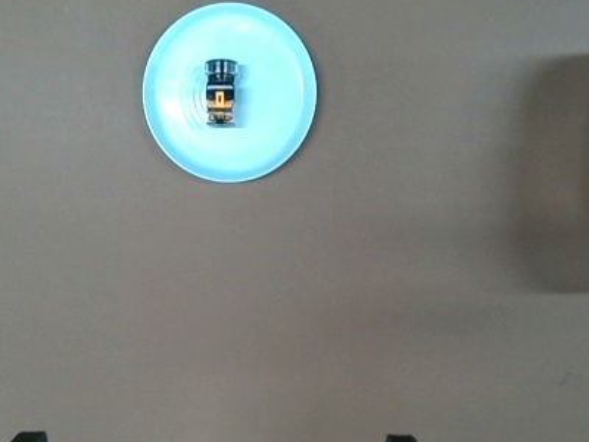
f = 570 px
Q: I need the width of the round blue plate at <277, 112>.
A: Maybe 184 millimeters.
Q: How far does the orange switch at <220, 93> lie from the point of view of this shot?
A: Maybe 591 millimeters.
